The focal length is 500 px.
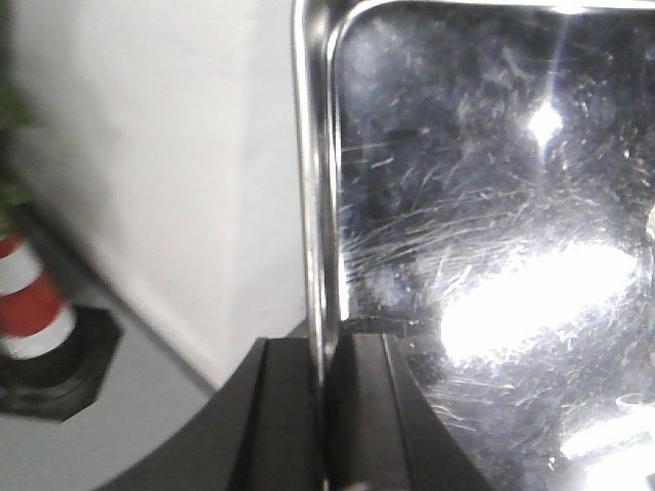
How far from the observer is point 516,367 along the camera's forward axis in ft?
0.50

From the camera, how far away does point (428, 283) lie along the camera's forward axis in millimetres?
150

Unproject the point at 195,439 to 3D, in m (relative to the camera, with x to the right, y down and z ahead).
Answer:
(-0.018, 0.032, 0.076)

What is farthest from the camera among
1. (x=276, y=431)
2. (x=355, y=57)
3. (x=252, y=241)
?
(x=252, y=241)

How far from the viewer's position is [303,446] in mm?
81

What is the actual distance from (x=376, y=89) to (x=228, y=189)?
2.384ft

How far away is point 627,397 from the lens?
15.9cm

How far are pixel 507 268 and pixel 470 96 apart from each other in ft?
0.17

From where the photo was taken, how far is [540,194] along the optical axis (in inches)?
5.97

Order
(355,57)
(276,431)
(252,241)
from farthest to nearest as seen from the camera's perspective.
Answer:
(252,241), (355,57), (276,431)

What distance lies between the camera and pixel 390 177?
0.15 m

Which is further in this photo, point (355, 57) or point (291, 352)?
point (355, 57)

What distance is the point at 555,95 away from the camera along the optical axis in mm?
148

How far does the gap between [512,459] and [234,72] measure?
0.64 m

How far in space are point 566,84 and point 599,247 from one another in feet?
0.16

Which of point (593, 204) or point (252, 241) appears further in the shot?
point (252, 241)

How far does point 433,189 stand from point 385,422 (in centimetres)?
8.3

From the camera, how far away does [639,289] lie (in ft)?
0.51

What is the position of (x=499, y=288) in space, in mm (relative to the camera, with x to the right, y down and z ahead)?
(54, 19, 151)

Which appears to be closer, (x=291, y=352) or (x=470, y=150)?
(x=291, y=352)

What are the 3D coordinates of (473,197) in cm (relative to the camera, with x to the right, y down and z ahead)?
(4.7, -0.8, 15.0)

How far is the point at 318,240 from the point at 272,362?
47 mm

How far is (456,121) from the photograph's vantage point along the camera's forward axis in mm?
149
